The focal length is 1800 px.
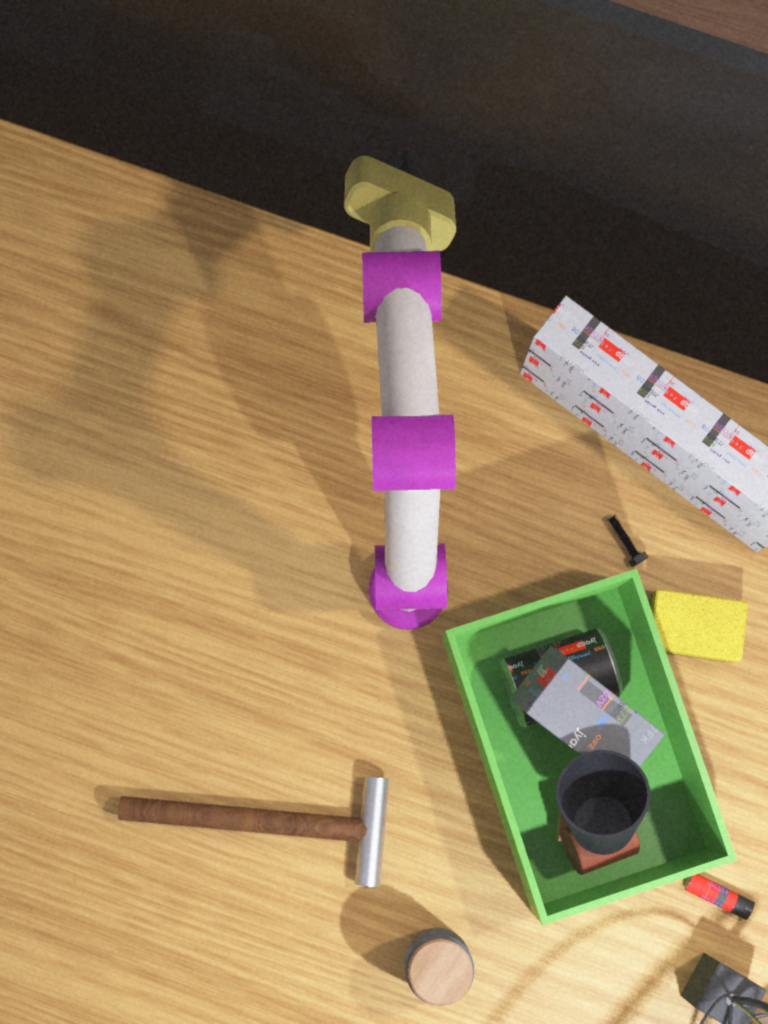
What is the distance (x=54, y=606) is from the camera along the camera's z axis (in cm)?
190.5

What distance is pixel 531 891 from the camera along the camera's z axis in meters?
1.752

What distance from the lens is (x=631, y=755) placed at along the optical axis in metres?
1.768

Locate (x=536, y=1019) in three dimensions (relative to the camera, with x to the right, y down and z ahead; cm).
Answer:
(15.7, 52.1, 185.0)

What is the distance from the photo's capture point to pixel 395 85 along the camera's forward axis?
1752 mm

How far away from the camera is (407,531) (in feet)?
5.224

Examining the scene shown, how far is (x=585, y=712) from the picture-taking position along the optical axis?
1.756 meters

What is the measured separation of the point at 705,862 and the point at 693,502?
383 millimetres

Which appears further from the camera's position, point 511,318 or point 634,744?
point 511,318

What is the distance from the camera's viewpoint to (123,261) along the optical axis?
1.954 metres

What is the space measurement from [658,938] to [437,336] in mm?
674

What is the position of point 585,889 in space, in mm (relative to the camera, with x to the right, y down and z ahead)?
(208, 391, 1865)

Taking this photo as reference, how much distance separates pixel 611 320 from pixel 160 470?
2.211 feet

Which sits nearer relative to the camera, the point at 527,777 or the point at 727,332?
the point at 527,777

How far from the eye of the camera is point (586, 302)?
2.253 meters

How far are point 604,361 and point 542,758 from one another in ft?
1.398

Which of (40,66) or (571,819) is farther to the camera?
(40,66)
